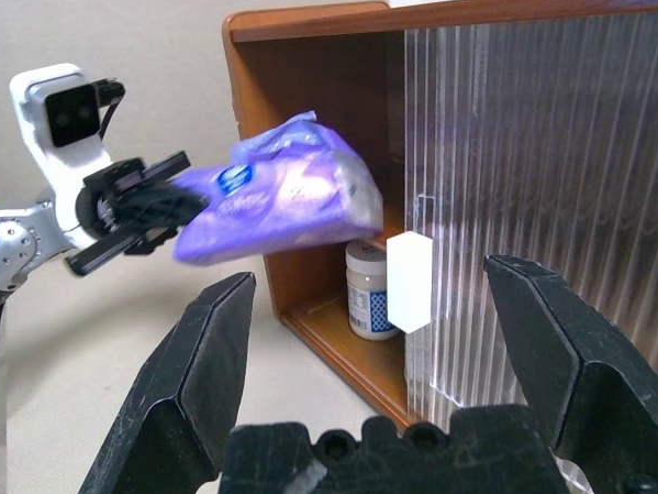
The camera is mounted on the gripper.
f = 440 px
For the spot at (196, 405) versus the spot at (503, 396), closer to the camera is the spot at (196, 405).
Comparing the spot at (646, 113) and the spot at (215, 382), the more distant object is the spot at (646, 113).
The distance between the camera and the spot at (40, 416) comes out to 33.5 cm.
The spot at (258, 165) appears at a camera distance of 27.6 cm.
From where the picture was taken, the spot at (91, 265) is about 25.8 cm away.
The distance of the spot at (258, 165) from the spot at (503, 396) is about 20.1 cm.
